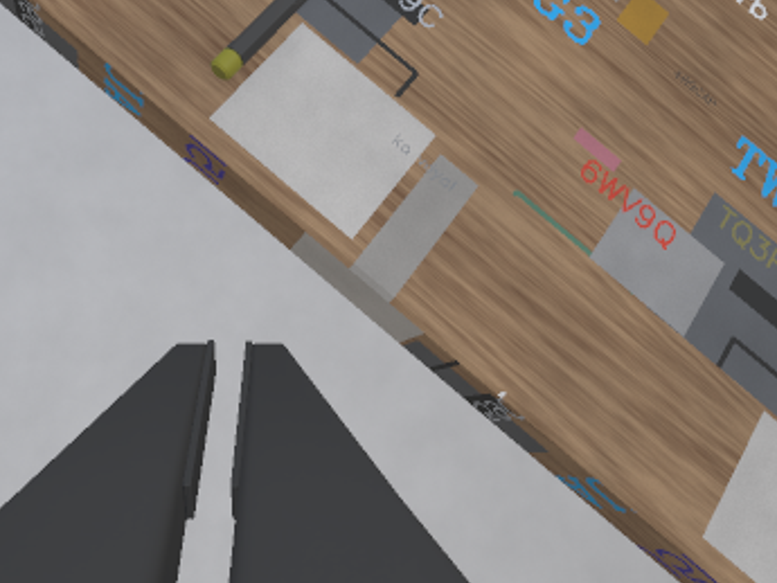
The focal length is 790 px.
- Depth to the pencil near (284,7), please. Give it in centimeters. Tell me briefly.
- Somewhere near 27.8 centimetres.
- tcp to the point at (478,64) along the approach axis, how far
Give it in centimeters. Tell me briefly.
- About 20.3 centimetres.
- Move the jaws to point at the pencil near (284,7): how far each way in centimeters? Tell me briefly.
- Needs 0.3 centimetres right and 0.1 centimetres up to point at the pencil near (284,7).
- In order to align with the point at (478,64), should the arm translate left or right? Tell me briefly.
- right
